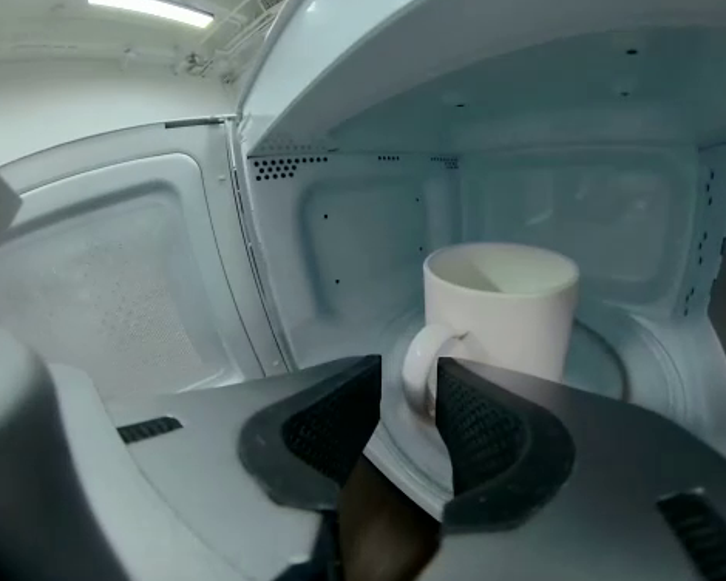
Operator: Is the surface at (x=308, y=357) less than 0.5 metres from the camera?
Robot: yes
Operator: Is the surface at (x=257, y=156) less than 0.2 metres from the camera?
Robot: yes
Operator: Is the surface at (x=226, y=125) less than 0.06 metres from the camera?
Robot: no
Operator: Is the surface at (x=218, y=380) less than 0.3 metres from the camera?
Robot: yes
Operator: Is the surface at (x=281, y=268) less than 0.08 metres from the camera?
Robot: no
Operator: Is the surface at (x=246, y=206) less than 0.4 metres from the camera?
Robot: yes
